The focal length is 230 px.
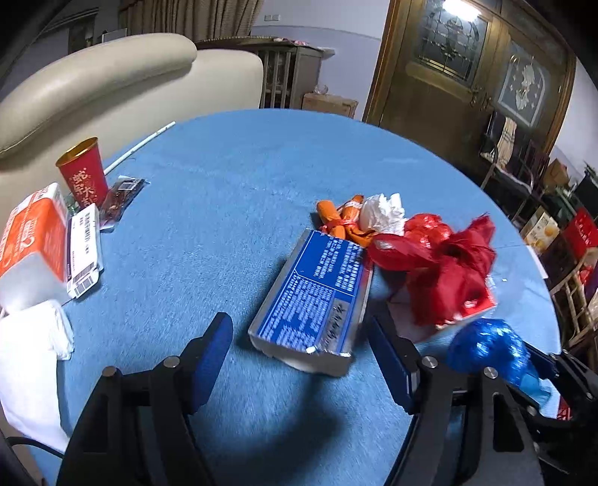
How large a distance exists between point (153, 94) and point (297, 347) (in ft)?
1.84

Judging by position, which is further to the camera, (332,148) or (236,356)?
(332,148)

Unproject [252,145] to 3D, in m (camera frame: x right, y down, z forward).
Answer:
(-0.076, -0.184, 0.348)

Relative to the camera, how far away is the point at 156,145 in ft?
1.11

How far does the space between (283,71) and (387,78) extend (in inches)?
43.20

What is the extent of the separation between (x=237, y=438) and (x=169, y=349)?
78mm

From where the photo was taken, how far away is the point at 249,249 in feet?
0.67

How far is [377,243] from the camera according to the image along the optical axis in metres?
0.14

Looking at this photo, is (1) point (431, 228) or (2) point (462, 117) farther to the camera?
(2) point (462, 117)

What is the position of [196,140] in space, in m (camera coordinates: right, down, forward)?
(-0.186, -0.210, 0.351)

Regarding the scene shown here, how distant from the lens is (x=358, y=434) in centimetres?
11.5

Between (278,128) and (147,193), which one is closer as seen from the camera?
(147,193)

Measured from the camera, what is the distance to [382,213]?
0.19 meters

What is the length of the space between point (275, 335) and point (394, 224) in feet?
0.45

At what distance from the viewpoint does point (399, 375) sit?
0.07 meters

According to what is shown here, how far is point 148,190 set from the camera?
0.25 meters

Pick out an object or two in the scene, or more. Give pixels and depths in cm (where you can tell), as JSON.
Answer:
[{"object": "white box", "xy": [84, 254]}, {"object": "orange tissue pack", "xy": [33, 235]}, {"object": "blue table", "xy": [224, 179], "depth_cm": 27.4}, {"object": "dark snack wrapper", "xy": [119, 197], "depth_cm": 22.0}, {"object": "white tissue ball", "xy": [381, 213], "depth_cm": 19.1}, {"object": "red paper cup", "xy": [84, 175]}]

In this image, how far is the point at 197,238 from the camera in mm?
207
